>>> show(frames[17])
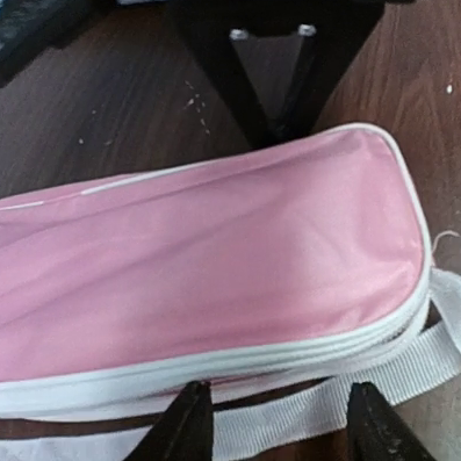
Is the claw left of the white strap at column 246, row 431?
No
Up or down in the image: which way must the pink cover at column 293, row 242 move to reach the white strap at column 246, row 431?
Down
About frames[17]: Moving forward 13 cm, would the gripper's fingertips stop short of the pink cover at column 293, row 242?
No
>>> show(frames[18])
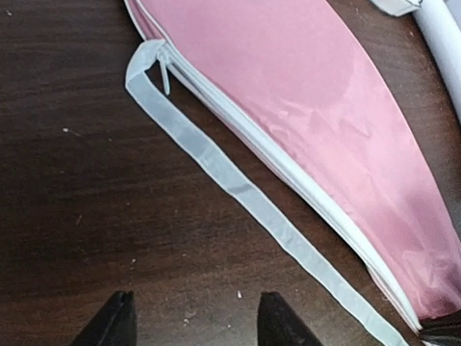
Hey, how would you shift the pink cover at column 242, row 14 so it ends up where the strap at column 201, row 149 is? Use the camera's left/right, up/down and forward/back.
Left 3.6 cm, down 11.4 cm, back 4.3 cm
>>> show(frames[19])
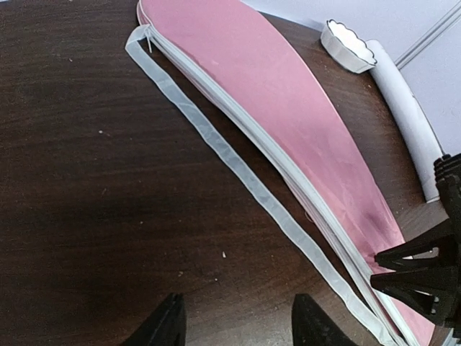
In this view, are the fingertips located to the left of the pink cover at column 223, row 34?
No
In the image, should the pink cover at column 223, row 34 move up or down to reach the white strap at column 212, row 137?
Down
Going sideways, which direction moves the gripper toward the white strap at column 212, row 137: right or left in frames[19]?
Left
